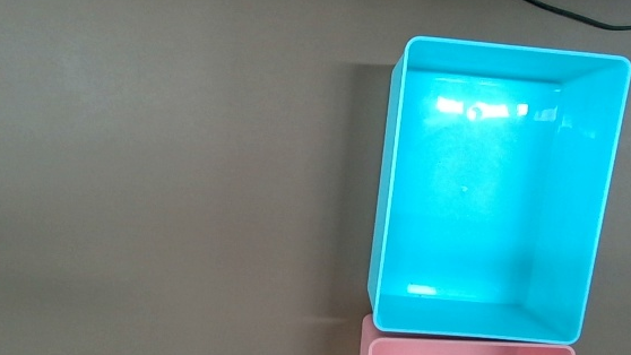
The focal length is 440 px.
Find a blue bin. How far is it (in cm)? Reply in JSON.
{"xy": [500, 148], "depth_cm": 57.3}
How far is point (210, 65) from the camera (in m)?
0.550
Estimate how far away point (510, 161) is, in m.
0.575
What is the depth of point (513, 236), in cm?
59.0
